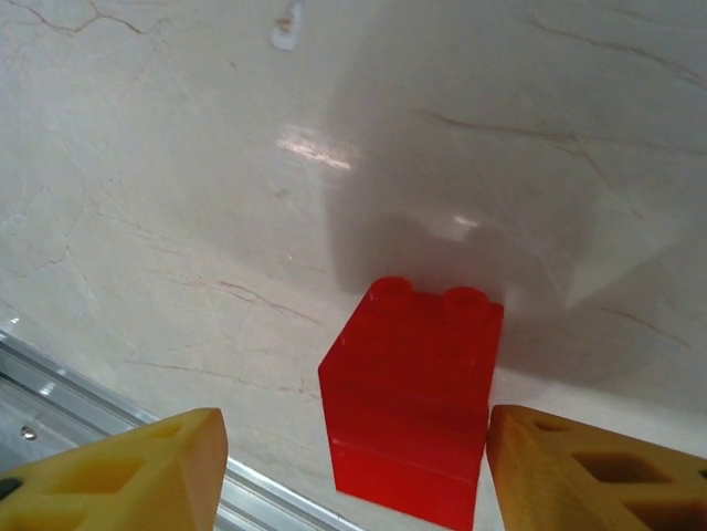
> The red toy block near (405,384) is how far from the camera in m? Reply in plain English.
Estimated at 0.079 m.
